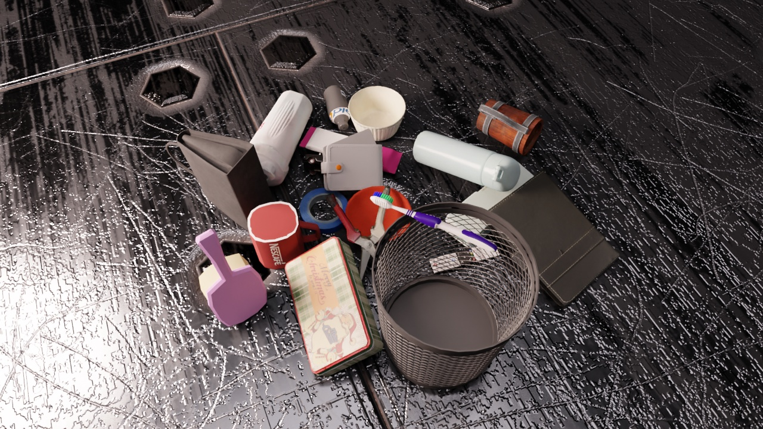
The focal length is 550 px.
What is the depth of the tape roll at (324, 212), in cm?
102.6
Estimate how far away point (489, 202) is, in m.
0.985
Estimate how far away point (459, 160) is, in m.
0.992
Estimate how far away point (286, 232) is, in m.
0.911
